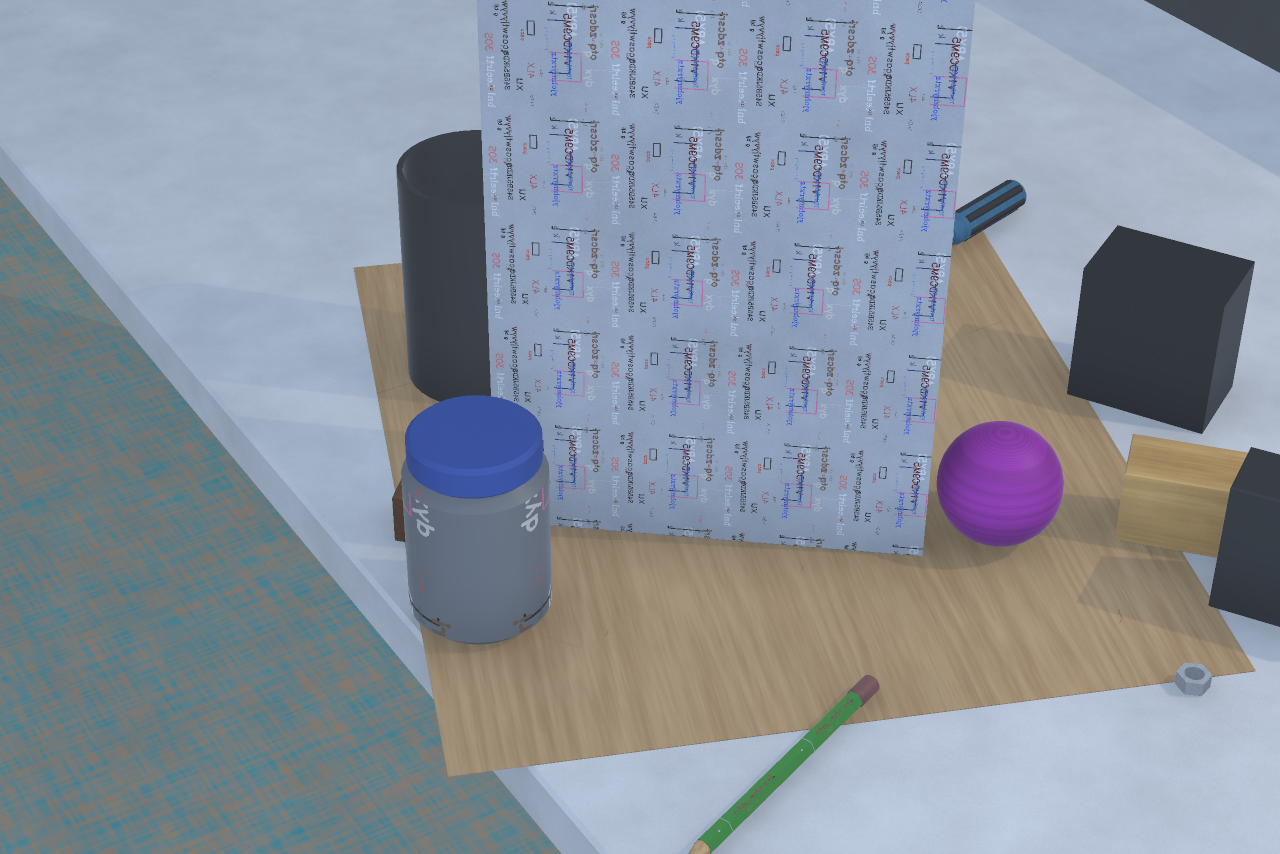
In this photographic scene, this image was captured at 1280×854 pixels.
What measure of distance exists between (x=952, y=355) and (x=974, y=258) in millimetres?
99

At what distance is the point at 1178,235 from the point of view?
1301 millimetres

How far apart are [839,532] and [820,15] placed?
0.831 ft

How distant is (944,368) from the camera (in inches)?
46.85

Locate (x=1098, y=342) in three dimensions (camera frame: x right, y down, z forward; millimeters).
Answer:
(223, -41, 1147)

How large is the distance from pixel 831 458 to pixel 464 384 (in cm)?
20.7

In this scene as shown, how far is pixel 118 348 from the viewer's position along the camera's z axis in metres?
2.56

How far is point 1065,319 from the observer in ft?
4.03

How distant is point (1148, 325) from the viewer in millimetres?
1128

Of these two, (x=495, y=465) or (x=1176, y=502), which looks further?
(x=1176, y=502)

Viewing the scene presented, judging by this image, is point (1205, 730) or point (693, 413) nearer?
point (1205, 730)

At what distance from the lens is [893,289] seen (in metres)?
0.98

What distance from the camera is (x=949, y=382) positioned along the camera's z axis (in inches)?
46.45

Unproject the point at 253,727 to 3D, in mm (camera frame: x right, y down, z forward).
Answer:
(-339, 264, 2068)

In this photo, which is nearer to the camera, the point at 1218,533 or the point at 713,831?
the point at 713,831

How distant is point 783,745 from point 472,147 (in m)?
0.36

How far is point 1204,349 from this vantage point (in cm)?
111.9
